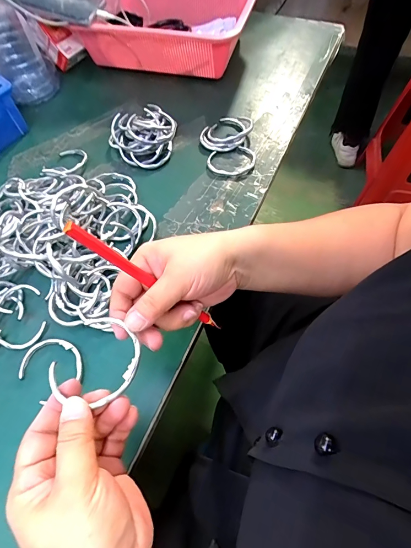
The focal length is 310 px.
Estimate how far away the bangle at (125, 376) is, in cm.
22.8
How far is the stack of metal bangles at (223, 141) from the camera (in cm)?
46.6
